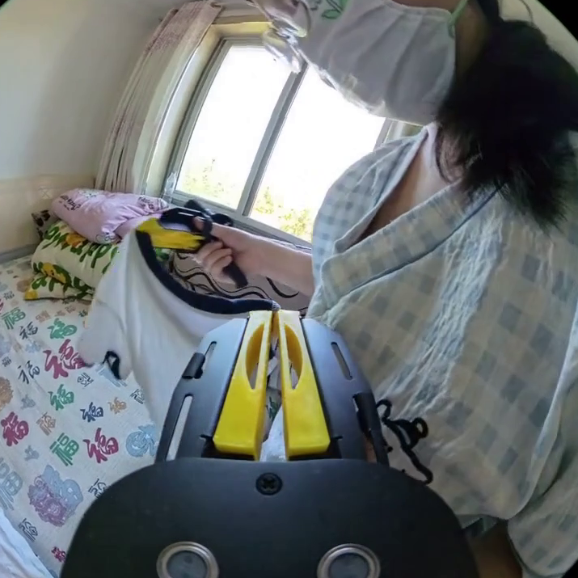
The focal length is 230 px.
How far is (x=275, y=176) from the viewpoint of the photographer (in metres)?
1.409

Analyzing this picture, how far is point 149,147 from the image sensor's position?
3.988ft

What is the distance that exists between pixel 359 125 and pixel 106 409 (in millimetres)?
1901

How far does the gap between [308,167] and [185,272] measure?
39.15 inches

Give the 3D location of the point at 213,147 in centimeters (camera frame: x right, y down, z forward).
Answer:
(-53.6, -104.1, 142.7)

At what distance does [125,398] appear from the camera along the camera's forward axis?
0.635 metres

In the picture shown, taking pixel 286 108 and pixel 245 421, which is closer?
pixel 245 421

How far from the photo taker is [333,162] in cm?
130.9

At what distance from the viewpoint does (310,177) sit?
4.506 ft

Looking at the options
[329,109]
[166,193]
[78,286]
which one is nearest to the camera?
[78,286]

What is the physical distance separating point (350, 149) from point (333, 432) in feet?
5.094

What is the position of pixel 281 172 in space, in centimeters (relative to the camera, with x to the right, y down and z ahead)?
(-4.1, -76.6, 139.2)

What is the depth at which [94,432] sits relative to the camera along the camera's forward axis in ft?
1.509

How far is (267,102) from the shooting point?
1.250 m

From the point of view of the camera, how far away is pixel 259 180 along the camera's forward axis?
1415mm

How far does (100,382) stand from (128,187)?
136.5 cm

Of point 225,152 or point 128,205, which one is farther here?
point 225,152

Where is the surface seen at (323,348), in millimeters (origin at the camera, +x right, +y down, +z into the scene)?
(15, 25, 93)

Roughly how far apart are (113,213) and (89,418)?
3.373 feet

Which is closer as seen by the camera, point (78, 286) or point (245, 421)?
point (245, 421)

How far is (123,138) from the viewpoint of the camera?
1.180 m

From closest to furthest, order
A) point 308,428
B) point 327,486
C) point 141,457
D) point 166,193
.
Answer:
1. point 327,486
2. point 308,428
3. point 141,457
4. point 166,193

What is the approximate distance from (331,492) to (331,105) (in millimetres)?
1698
